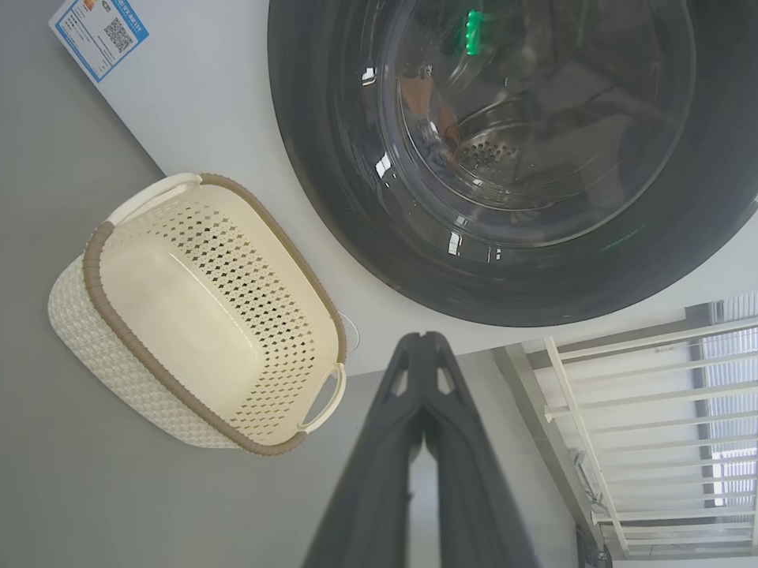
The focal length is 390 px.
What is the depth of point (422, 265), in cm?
43.8
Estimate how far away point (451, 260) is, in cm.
43.9
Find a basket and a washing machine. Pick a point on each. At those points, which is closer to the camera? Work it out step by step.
Basket: at (193, 312), depth ~ 48.5 cm
Washing machine: at (540, 168), depth ~ 41.7 cm
Depths: 41.7 < 48.5
Answer: washing machine
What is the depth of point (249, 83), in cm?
38.7
